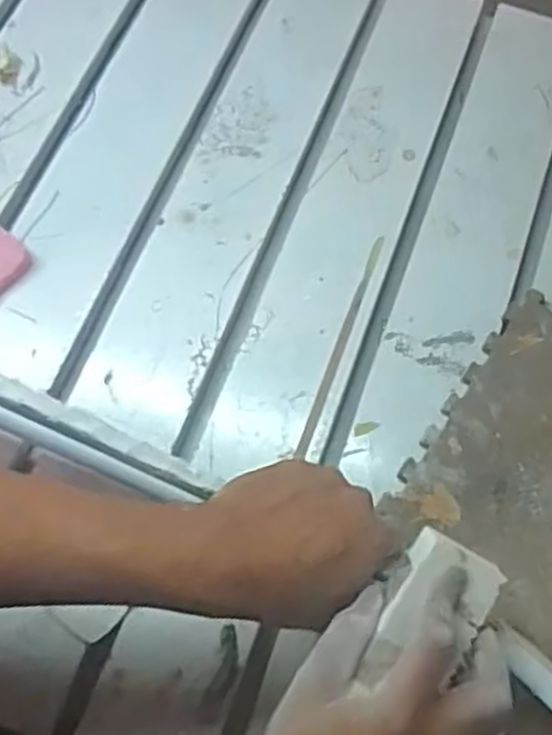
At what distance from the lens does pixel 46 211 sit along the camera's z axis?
660 millimetres

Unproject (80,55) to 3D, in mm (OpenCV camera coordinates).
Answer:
(-165, -277, 691)

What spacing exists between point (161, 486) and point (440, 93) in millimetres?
432

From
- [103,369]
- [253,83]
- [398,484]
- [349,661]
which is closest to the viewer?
[349,661]

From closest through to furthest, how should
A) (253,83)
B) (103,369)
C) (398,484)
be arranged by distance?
(398,484) < (103,369) < (253,83)

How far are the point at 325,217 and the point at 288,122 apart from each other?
0.10m

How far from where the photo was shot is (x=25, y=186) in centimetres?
66.5

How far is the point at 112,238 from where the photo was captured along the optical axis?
649 mm

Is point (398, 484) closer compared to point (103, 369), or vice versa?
point (398, 484)

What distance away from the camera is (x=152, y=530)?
396 millimetres

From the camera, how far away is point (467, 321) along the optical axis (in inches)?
23.19

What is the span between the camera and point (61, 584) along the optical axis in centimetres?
38.8

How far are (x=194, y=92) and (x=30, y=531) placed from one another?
0.44 meters

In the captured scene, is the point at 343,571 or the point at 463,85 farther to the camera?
the point at 463,85

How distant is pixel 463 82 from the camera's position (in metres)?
0.67

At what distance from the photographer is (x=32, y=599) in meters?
0.39

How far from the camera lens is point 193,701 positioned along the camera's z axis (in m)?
0.54

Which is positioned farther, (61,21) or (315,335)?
(61,21)

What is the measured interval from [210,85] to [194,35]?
0.167 feet

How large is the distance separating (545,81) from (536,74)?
0.01 m

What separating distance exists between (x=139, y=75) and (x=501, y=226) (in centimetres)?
34.7

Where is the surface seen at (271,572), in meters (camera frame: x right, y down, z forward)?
(0.002, 0.104, 0.409)

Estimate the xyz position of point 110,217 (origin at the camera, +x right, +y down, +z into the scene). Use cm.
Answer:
(-13.0, -12.7, 65.6)
